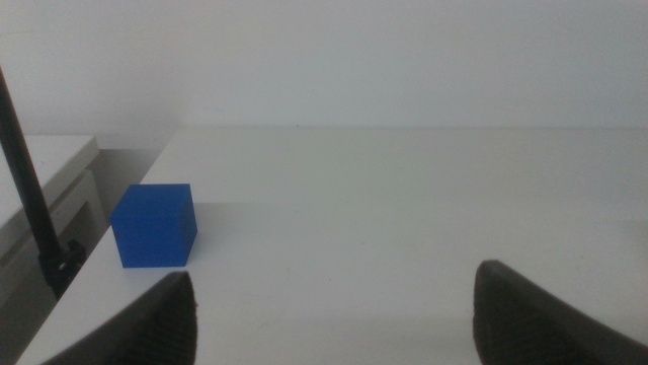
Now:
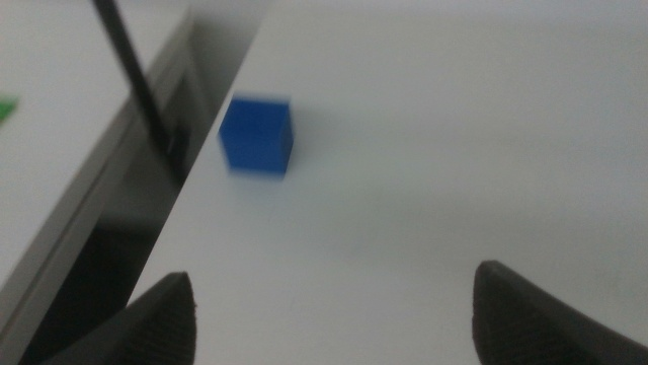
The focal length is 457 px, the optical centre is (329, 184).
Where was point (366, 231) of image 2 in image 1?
[274, 299]
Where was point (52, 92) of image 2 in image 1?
out of view
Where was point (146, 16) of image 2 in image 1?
[49, 145]
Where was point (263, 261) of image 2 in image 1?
hidden
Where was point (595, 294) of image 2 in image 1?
hidden
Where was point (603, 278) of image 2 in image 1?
hidden
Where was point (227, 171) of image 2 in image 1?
[122, 266]
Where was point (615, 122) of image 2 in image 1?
[494, 190]
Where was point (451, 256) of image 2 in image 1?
[363, 310]
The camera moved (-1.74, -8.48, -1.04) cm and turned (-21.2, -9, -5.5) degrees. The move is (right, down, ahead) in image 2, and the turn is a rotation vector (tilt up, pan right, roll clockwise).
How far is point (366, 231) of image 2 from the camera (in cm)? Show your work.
Same point in image 1: (274, 299)
Lens distortion: small
Without the rotation = (274, 299) rotated by (21.2, 9, 5.5) degrees = (345, 125)
Disparity in y = 125 − 231 = -106 px
Pixels from centre = 125 − 184 = -59 px
Depth = (focal length × move down − pixels from centre × move ahead) ÷ disparity = (457 × (-8.48) − (-59) × (-1.04)) ÷ (-106) = (-3875.36 − 61.36) ÷ (-106) = -3936.72 ÷ (-106) = 37.1 cm
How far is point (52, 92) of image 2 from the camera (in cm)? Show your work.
Same point in image 1: out of view, so can't triangulate
Depth by eye ≈ 47.1 cm
